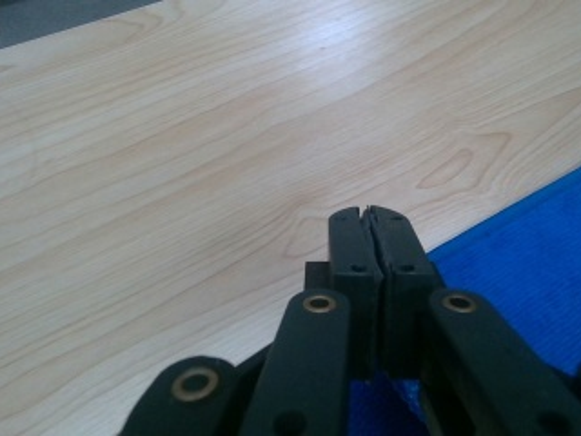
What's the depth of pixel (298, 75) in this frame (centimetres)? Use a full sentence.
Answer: From the lens, pixel (298, 75) is about 21 cm away.
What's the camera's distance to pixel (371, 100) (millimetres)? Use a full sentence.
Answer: The distance between the lens and pixel (371, 100) is 204 mm.
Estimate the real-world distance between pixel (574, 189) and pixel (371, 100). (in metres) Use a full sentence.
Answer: The vector from pixel (574, 189) to pixel (371, 100) has a length of 0.11 m.
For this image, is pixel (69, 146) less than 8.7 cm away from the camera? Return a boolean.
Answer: false
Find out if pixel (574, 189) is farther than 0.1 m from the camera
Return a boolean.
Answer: true
